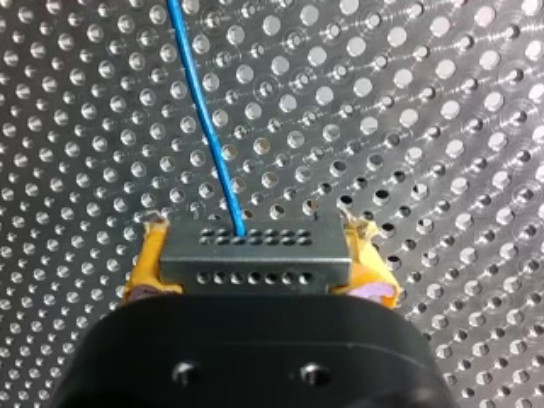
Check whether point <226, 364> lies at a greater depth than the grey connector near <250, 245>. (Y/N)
N.
